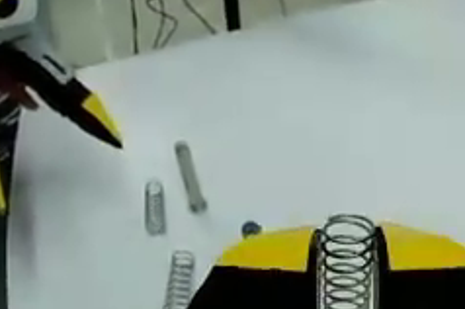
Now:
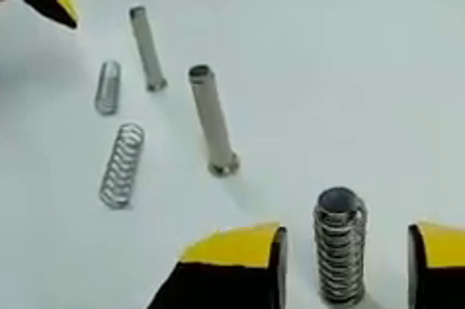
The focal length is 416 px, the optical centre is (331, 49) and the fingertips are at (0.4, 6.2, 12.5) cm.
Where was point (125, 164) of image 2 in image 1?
[181, 285]
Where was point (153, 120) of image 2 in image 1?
[200, 241]
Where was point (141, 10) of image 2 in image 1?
[185, 147]
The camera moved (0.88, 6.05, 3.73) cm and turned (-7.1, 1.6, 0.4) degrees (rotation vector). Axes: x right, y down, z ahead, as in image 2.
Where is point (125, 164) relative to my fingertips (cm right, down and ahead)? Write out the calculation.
In image 1: (181, 285)
Lens distortion: too large to triangulate
Estimated depth ≈ 20.2 cm
Right of the camera ≈ -11.4 cm
Down from the camera ≈ 6.3 cm
From the fingertips = (right, down, depth) - fingertips = (-11.4, 6.3, 20.2) - (0.4, 6.2, 12.5) = (-11.8, 0.1, 7.7) cm
Is that point where the fingertips would close? no
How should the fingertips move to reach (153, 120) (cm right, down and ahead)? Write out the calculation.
In image 1: (200, 241)
Lens distortion: too large to triangulate
Estimated depth ≈ 23.9 cm
Right of the camera ≈ -11.1 cm
Down from the camera ≈ 4.4 cm
From the fingertips = (right, down, depth) - fingertips = (-11.1, 4.4, 23.9) - (0.4, 6.2, 12.5) = (-11.5, -1.8, 11.4) cm
Is that point where the fingertips would close? no
